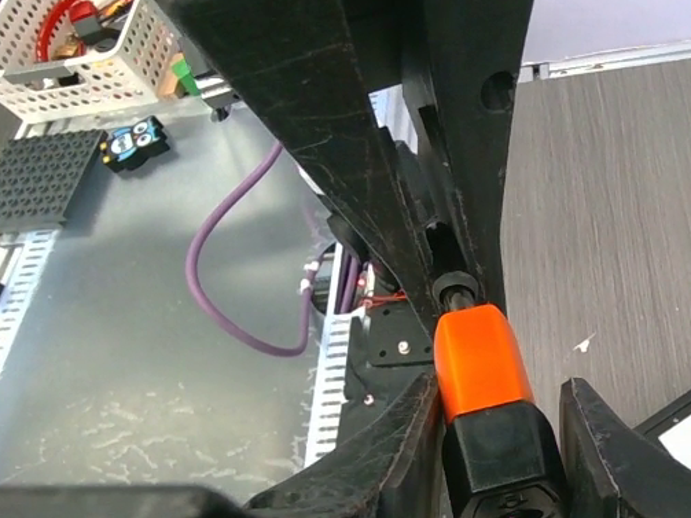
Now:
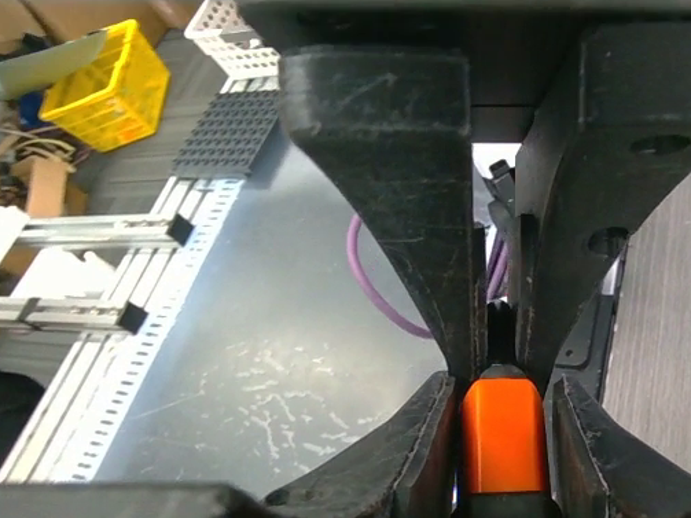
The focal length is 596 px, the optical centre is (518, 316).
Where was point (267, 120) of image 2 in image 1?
[77, 163]
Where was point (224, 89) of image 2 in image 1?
[19, 135]
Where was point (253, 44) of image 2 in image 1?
[47, 84]
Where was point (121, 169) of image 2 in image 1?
out of view
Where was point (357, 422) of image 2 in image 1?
[227, 455]
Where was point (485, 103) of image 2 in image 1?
moved
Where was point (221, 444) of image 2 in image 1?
hidden
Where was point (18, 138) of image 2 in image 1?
out of view
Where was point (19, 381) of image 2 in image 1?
out of view
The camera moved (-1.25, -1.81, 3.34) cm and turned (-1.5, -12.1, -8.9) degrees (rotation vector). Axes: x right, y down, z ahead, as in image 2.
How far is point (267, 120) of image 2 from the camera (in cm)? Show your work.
Match in image 1: (77, 163)
Lens distortion: small
With the camera's turn undone = (77, 163) rotated by (1.5, 12.1, 8.9) degrees = (270, 114)
Parallax in y = 114 - 120 = -6 px, too small to triangulate
Depth ≈ 72.2 cm
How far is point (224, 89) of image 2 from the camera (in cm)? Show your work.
Match in image 1: (19, 135)
Lens distortion: too large to triangulate
Depth ≈ 80.4 cm
